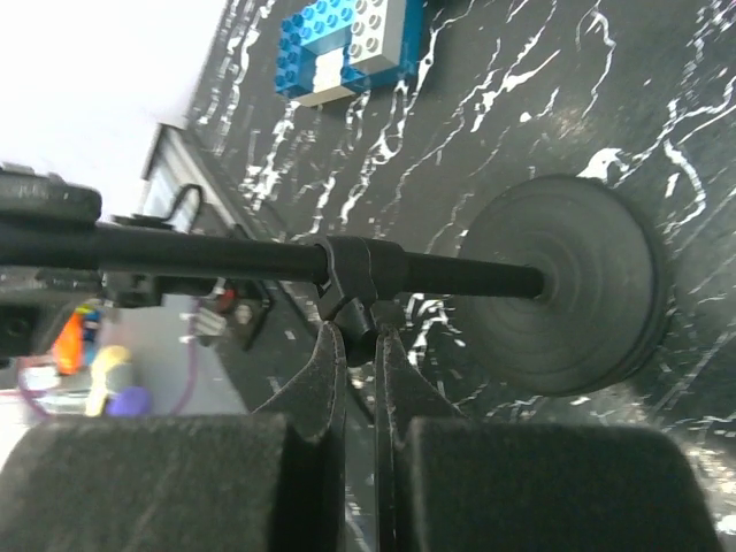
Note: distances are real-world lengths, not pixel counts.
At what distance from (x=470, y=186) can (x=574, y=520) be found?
0.909 feet

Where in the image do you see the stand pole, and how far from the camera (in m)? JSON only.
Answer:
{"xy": [207, 255], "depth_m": 0.124}

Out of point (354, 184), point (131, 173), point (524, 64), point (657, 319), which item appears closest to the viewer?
point (657, 319)

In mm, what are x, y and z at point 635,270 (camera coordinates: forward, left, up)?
(203, -121, 4)

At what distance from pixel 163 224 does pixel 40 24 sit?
12.64 inches

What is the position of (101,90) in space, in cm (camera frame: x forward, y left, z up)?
(60.0, 35.9, 25.6)

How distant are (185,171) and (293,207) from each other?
0.889ft

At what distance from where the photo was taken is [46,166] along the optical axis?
623mm

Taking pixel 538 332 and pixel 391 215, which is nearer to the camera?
pixel 538 332

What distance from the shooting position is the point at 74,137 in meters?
0.620

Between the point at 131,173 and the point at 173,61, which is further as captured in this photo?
the point at 131,173

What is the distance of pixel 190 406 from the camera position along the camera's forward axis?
1.762ft

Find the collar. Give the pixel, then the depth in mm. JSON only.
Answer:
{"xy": [362, 270], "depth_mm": 147}

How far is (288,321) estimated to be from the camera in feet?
1.377

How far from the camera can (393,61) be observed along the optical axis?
1.036 ft

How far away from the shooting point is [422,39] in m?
0.330

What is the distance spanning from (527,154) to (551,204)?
0.047m

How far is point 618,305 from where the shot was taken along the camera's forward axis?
207 mm

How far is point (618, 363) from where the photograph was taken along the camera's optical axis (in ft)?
0.679
